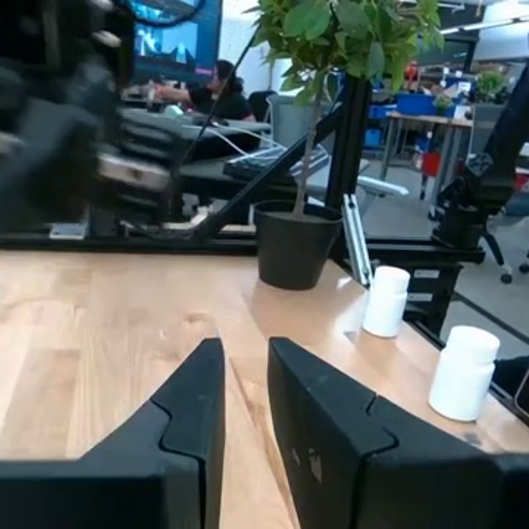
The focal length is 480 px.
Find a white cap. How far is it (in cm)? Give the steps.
Location: (473, 346)
Edges: (467, 361), (478, 328)
Apparent size = sqrt((478 - 467)^2 + (361 - 328)^2) = 35 px
Real size ≈ 2.9 cm
Distance = focal length * real size / apparent size = 480 * 2.9 / 35 = 39.8 cm
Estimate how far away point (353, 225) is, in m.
0.728
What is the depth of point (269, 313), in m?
0.569
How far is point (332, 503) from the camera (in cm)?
6.8
